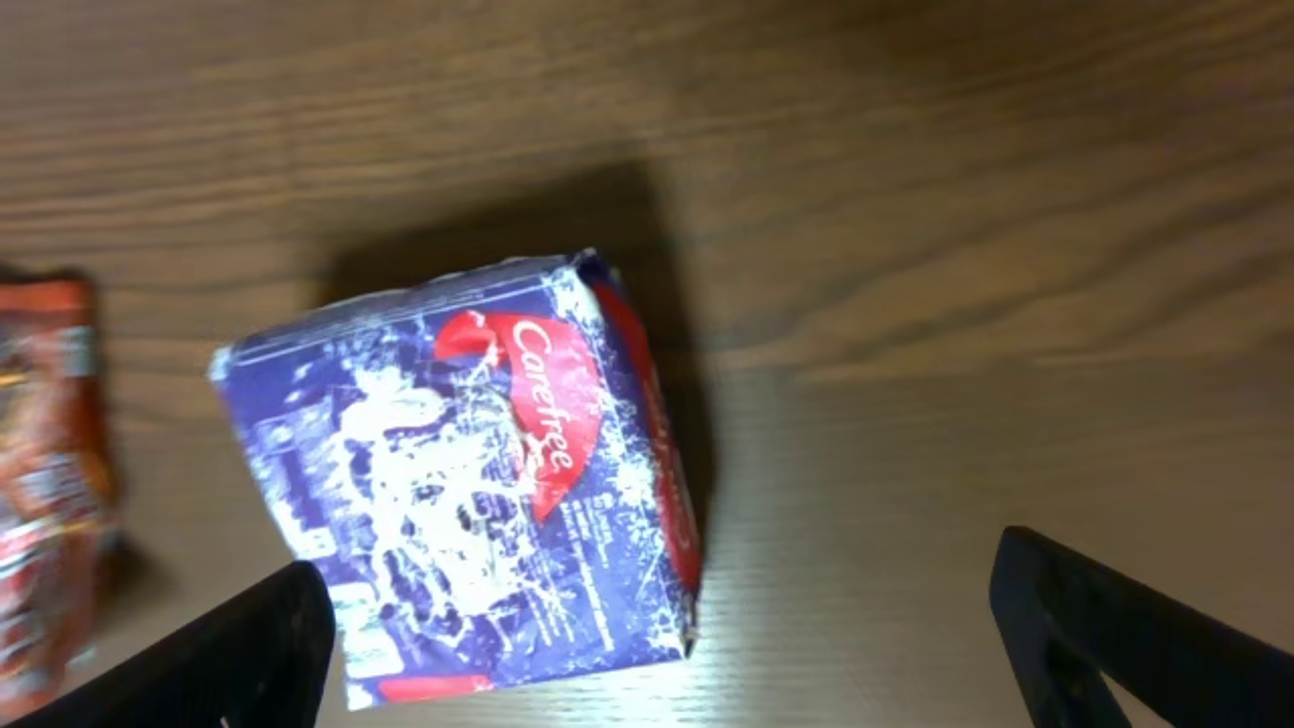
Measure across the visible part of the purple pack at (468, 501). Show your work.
Physical size ~ 11.9 cm
Edge pixels: (410, 287), (517, 683)
Apparent size = sqrt((517 - 410)**2 + (683 - 287)**2) = 410 px
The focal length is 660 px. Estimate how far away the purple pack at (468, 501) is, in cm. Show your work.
Distance from the camera = focal length * physical size / apparent size = 660 * 11.9 / 410 = 19.2 cm
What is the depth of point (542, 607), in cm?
18.6
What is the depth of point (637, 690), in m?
0.257
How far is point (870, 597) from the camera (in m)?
0.239
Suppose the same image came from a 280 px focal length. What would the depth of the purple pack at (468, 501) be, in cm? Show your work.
Distance from the camera = focal length * physical size / apparent size = 280 * 11.9 / 410 = 8.1 cm
